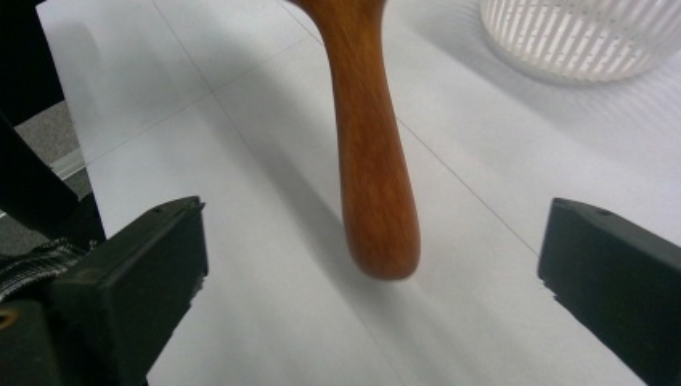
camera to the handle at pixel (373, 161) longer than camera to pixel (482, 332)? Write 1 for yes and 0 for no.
0
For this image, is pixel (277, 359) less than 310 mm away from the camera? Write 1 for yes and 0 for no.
1
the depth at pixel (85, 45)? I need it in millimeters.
326 mm
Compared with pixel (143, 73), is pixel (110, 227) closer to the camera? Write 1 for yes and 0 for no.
1
